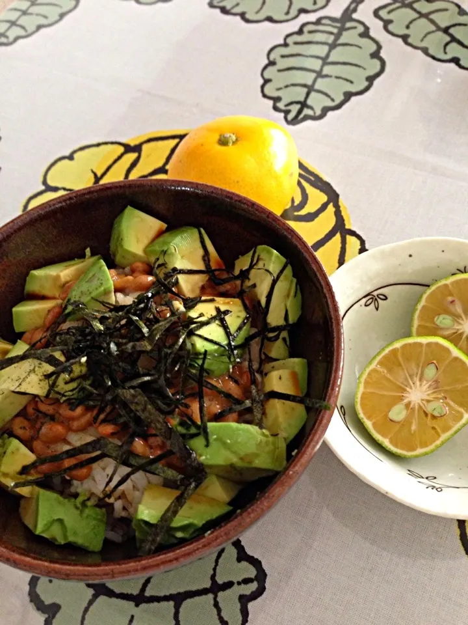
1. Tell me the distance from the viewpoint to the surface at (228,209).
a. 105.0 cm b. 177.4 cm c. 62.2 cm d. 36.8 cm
d
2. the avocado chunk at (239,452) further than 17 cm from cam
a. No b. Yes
b
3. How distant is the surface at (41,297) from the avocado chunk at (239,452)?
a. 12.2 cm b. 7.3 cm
a
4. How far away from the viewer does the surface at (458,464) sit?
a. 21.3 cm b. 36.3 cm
b
